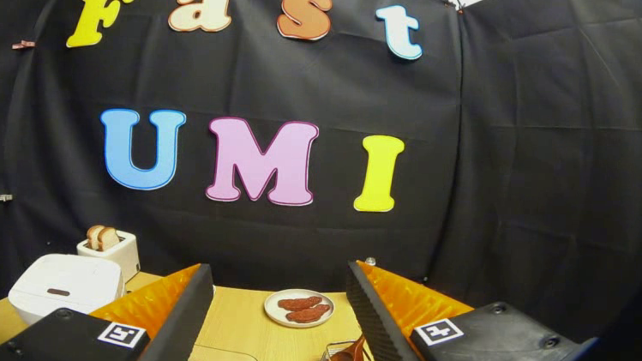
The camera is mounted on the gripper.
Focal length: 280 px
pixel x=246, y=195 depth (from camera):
89.1 centimetres
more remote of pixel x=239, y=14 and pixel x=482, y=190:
pixel x=482, y=190
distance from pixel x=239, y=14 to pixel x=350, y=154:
70.4 centimetres
